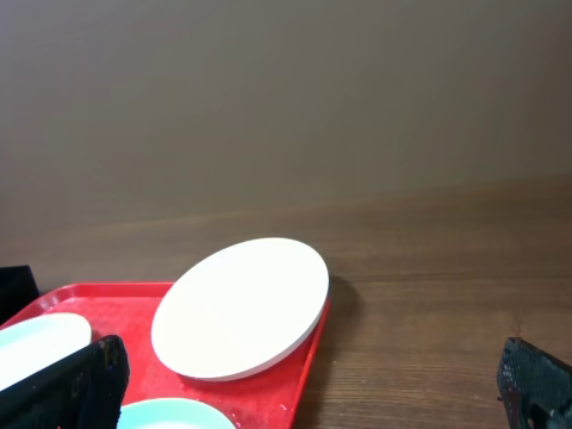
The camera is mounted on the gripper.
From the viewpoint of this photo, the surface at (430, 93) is 0.52 meters away.
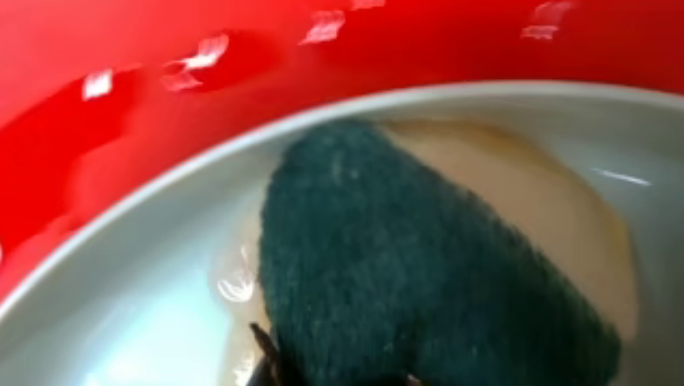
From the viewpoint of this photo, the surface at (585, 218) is 0.10 meters away.
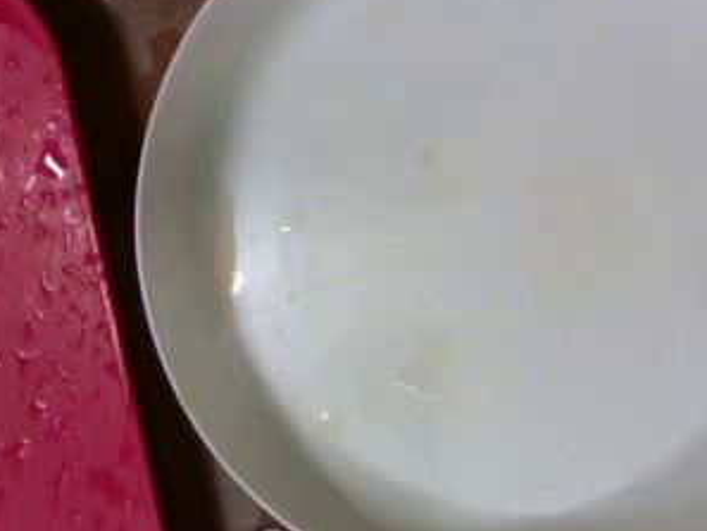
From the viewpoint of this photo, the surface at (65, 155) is 0.26 meters away.
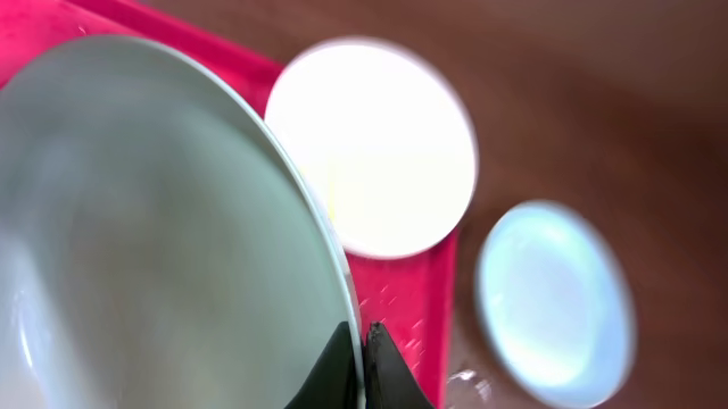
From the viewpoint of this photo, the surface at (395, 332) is 0.28 meters away.
